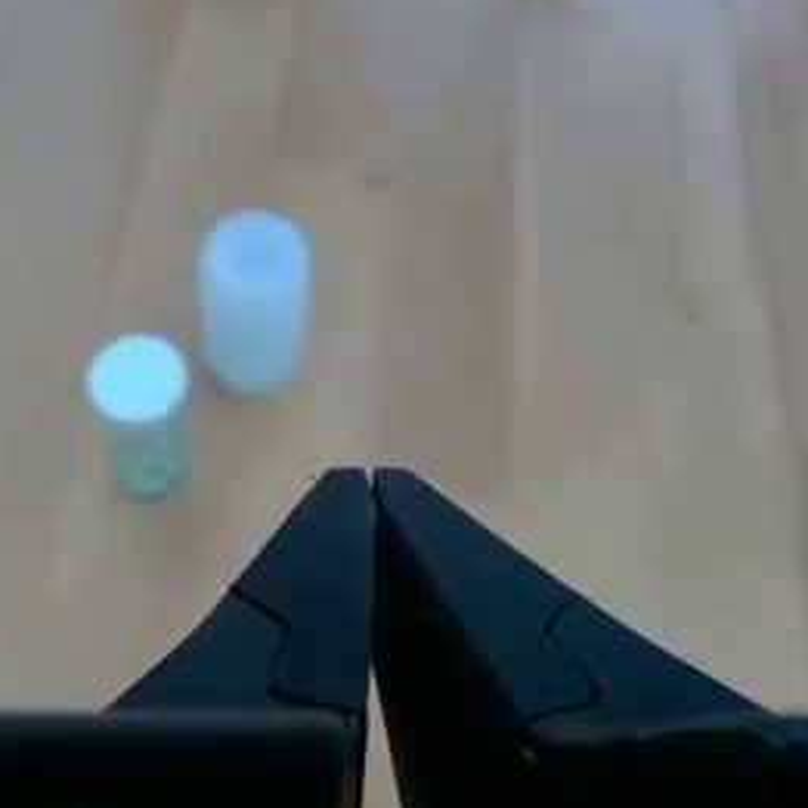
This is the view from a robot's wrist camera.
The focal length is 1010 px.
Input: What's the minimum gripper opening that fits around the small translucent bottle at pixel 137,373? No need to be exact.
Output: roughly 0.02 metres
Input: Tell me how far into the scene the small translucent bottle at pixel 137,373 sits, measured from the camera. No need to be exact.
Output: roughly 0.27 metres
